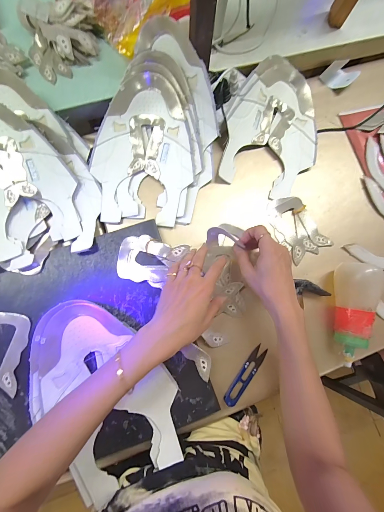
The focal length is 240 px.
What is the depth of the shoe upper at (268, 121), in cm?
44.1
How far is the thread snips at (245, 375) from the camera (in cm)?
37.5
